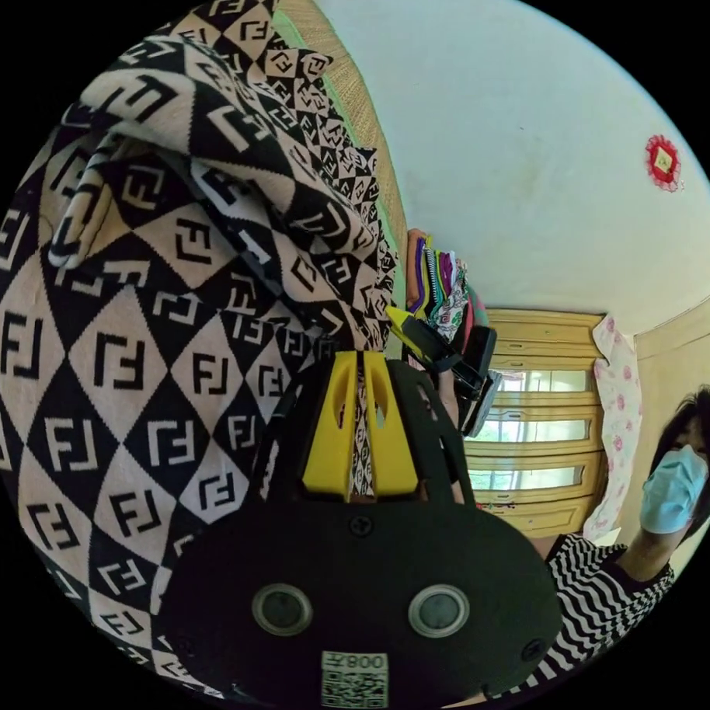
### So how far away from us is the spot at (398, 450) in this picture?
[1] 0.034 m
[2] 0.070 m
[2] 0.070 m

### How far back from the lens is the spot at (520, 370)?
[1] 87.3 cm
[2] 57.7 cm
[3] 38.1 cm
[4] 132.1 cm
[4] 132.1 cm

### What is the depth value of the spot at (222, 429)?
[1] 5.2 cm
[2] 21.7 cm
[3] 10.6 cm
[3] 10.6 cm

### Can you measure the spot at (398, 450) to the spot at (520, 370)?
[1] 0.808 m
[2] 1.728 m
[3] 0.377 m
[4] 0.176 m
[2] 1.728 m

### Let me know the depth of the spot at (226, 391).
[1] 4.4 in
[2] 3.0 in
[1] 4.4 in

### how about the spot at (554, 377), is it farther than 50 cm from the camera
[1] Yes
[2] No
[1] Yes

